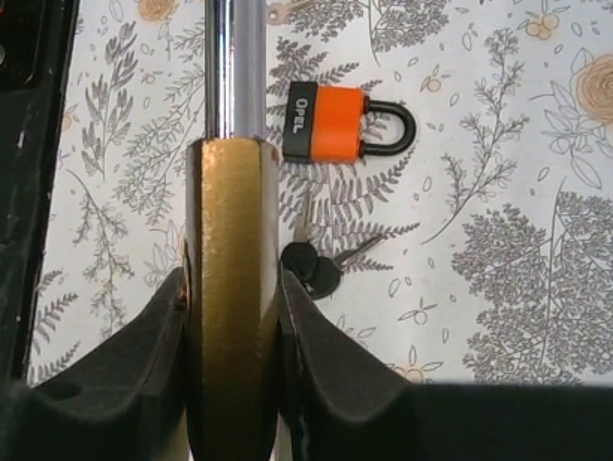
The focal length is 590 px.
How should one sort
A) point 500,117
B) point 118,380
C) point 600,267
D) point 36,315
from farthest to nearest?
1. point 36,315
2. point 500,117
3. point 600,267
4. point 118,380

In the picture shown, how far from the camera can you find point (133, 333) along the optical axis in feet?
0.323

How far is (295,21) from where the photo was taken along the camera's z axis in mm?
365

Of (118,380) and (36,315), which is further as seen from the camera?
(36,315)

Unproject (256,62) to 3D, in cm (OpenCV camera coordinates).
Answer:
(-0.8, -2.8, 9.7)

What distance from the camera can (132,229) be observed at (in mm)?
357

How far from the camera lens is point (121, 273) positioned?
35.3 centimetres

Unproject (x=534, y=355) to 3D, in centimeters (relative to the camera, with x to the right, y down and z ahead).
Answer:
(11.2, 6.2, 30.8)

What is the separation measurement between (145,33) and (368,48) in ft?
0.492

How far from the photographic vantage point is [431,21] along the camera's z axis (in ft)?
1.149

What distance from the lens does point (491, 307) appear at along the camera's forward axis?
31.5 cm

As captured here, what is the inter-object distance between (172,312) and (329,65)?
0.274 m

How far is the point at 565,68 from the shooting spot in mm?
332

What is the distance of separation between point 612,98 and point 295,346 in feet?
0.962

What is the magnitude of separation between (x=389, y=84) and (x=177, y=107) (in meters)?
0.133

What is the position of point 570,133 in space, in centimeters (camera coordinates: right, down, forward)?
(13.9, -5.2, 32.5)

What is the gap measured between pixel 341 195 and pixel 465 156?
71 millimetres

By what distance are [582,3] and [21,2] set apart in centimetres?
36.7

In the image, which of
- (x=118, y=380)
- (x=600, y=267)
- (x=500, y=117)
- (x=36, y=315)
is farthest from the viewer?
(x=36, y=315)

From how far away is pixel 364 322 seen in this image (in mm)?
324

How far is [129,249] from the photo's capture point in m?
0.355

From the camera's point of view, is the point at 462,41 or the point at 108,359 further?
the point at 462,41

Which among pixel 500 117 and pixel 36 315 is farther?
pixel 36 315
